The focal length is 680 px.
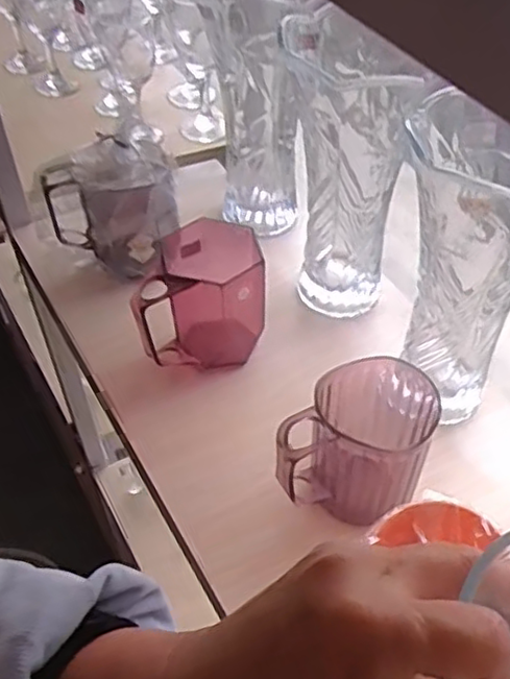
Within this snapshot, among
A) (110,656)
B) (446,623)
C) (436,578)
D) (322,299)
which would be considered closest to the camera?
(446,623)

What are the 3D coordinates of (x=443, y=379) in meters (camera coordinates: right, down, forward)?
(0.146, 0.030, 0.513)

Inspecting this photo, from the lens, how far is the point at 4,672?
0.230 metres

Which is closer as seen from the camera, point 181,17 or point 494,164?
point 494,164

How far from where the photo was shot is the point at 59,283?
2.250ft

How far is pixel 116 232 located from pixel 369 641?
57.5 cm

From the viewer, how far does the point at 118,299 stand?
659 mm

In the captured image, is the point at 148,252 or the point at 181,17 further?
the point at 181,17

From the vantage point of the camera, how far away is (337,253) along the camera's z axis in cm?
60.3

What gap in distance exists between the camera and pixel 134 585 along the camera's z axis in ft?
0.939

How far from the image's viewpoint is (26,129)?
3.483 feet

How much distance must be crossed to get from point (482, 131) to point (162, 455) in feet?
1.100

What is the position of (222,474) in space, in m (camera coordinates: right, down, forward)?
(-0.025, 0.105, 0.527)

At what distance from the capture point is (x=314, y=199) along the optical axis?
1.906ft

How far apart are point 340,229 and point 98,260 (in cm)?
24.0

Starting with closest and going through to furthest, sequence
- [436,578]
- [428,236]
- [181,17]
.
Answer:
[436,578] < [428,236] < [181,17]

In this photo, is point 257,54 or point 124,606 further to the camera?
point 257,54

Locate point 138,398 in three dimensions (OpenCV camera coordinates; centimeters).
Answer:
(-9.6, 5.1, 58.1)

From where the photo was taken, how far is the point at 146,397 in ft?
1.908

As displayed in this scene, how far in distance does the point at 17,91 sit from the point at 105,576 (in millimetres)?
901

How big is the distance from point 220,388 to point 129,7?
55.5 centimetres

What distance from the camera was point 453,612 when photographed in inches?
7.23

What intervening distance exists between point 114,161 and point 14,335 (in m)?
1.260
